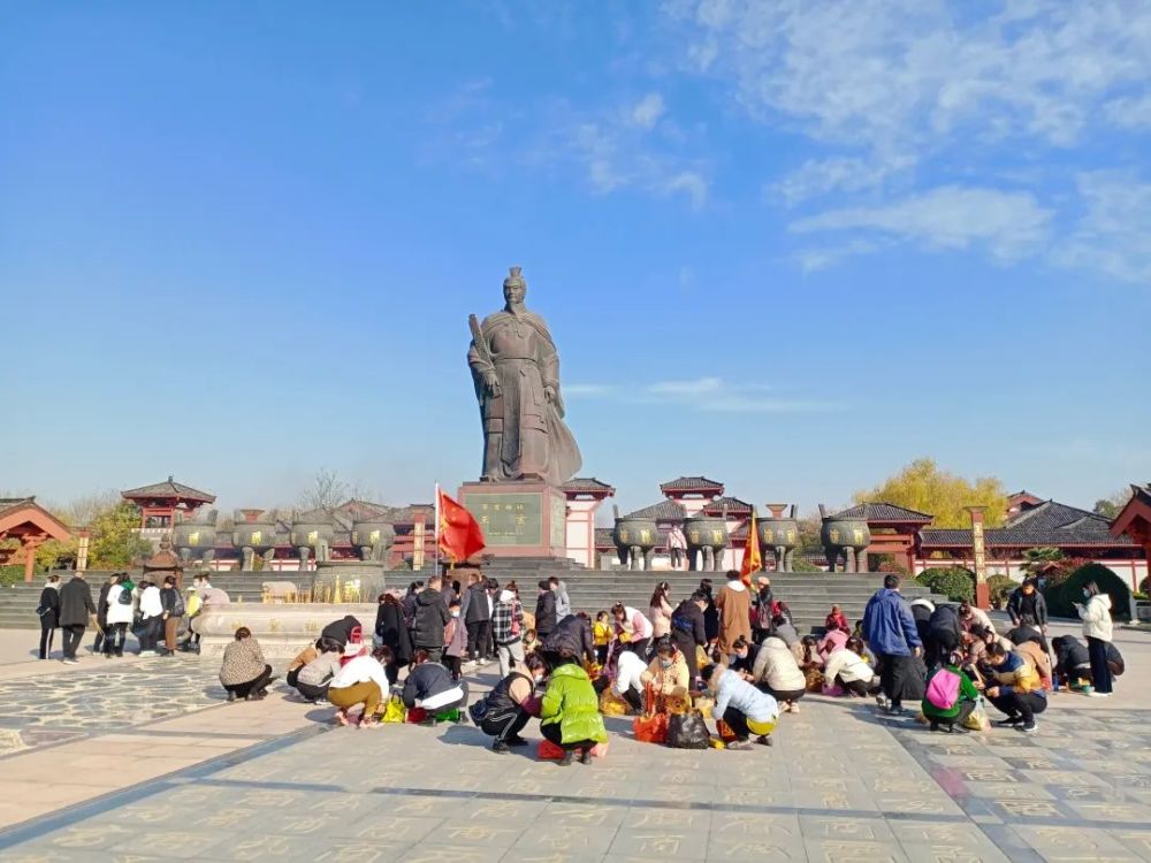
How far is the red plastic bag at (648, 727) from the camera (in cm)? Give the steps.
Endpoints: (632, 728), (667, 728)
Physical size ≈ 30.8 cm
Size in the image = 667 − 632 = 35 px
Focal length ≈ 850 px
Depth = focal length × physical size ÷ size in the image = 850 × 30.8 ÷ 35 = 748.0 cm
